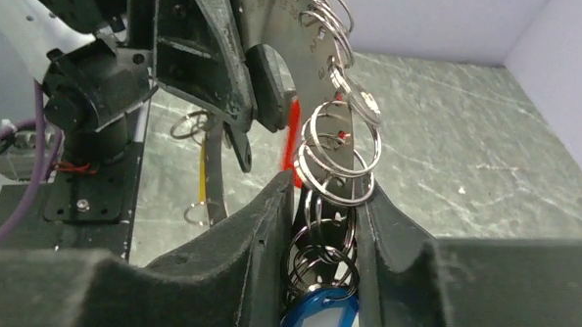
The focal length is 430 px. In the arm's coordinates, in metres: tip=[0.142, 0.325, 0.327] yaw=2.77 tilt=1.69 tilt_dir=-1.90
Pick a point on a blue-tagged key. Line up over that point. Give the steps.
Blue-tagged key: pixel (315, 324)
Where the gripper would land: (326, 182)
Gap right in the image ≈ 0.001 m
Gap up in the image ≈ -0.046 m
Image right, in the arm's axes = (cos(yaw), sin(yaw)) = (cos(2.77), sin(2.77)) = (-0.932, 0.363)
Image up, in the arm's axes = (-sin(yaw), cos(yaw)) = (-0.363, -0.932)
Move = gap right * image right + gap up * image up = 0.001 * (-0.932, 0.363) + (-0.046) * (-0.363, -0.932) = (0.016, 0.043) m
Target = tip + move = (0.142, 0.325) + (0.016, 0.043) = (0.158, 0.368) m
Distance to move = sqrt(0.016^2 + 0.043^2) = 0.046 m
Already lined up (within 0.02 m)? 0.046 >= 0.02, so no
